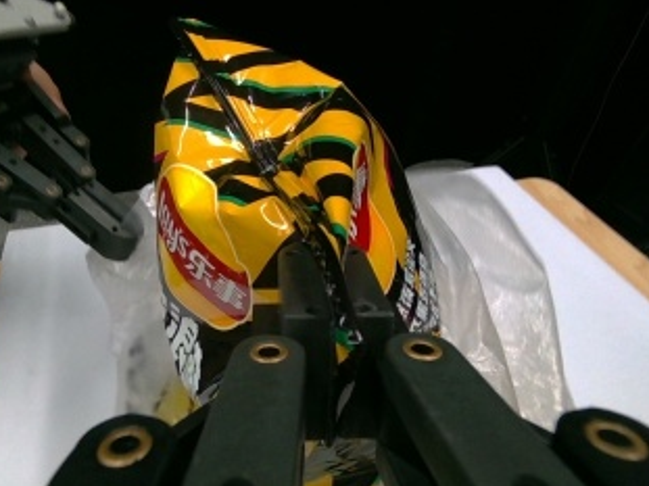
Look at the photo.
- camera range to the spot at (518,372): 0.327 meters
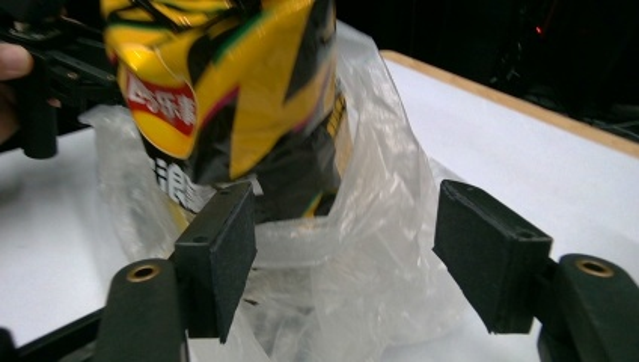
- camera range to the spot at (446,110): 0.382 meters
